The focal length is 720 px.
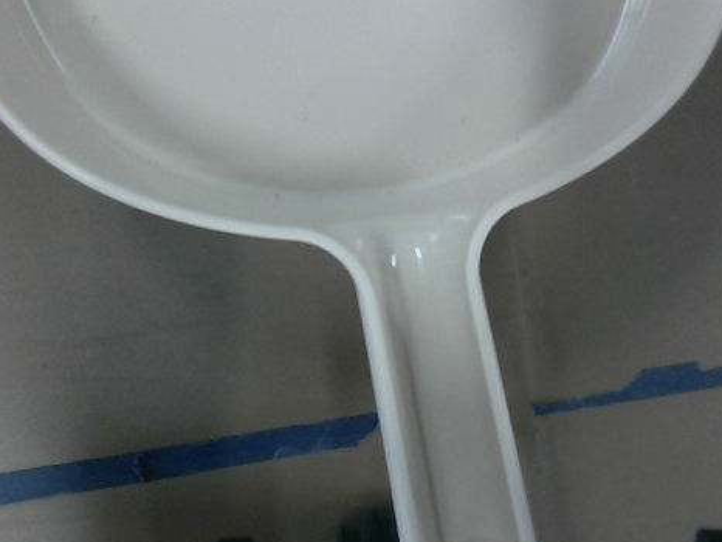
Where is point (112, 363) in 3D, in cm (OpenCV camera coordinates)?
(-7.9, 3.0, 23.4)

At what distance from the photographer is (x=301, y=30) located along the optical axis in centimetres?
23.3

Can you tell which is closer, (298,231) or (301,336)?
(298,231)

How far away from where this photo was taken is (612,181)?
0.239 m

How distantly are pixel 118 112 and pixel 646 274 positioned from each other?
0.589 feet

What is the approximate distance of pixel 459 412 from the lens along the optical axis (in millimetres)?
162

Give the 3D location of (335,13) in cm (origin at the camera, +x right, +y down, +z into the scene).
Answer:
(-0.8, -8.2, 23.3)

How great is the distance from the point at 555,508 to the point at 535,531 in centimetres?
1.1

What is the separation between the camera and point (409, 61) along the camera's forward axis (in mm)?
235

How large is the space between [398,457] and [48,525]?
0.137 m

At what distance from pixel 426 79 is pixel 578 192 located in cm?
6.3

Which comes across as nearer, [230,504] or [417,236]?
[417,236]

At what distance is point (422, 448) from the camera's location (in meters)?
0.162

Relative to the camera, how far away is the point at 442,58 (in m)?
0.235

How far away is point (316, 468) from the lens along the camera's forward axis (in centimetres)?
23.7

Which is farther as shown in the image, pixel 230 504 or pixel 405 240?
pixel 230 504

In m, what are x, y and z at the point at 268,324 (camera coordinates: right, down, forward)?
(-0.030, 0.017, 0.236)

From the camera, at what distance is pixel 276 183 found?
234mm

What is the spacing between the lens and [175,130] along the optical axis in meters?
0.232

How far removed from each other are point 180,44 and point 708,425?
0.217 meters

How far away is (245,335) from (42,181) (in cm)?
7.9
